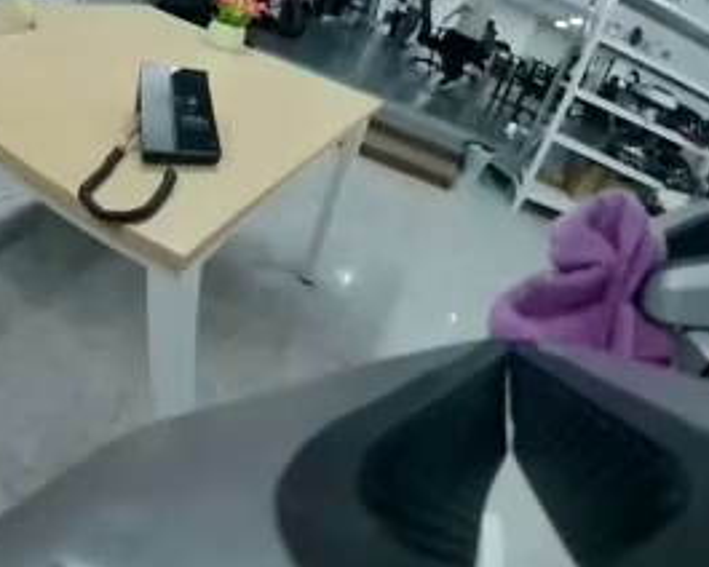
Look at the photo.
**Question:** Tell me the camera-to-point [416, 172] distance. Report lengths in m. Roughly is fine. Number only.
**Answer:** 2.7

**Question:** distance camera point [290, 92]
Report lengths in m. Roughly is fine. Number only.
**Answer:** 1.0

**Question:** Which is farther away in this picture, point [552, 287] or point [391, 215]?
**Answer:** point [391, 215]

